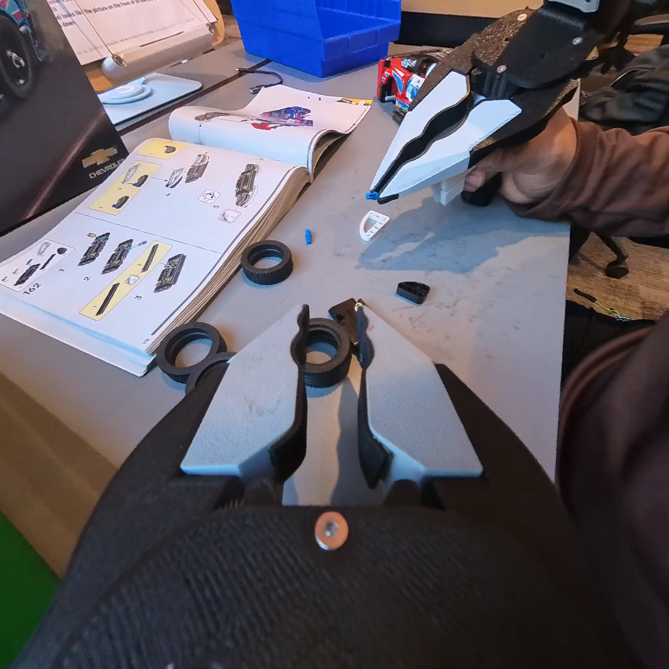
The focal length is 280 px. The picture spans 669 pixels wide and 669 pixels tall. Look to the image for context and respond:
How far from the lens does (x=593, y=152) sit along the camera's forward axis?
9.18 inches

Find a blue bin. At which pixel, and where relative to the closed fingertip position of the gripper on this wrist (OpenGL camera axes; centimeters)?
(318, 32), offset (-2.6, 49.2, -32.0)

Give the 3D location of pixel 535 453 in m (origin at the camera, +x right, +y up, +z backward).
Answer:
(0.115, -0.068, -0.161)

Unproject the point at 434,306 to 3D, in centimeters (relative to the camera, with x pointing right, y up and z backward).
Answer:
(7.9, 2.2, -22.2)

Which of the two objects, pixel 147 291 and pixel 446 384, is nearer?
pixel 446 384

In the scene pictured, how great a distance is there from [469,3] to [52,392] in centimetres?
90.7

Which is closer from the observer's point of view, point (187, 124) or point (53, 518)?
point (53, 518)

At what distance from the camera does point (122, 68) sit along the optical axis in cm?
35.3

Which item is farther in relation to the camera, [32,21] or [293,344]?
[32,21]

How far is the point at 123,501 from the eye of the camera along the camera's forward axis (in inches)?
2.26

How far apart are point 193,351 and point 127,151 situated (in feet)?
1.03

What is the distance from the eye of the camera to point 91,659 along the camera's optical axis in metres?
0.04

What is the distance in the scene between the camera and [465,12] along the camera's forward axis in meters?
0.57

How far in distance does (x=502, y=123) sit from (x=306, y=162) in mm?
195

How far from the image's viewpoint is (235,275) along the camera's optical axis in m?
0.24

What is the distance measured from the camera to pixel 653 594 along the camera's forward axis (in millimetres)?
149

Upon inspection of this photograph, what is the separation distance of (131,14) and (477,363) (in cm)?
60.2

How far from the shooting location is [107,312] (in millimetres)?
210
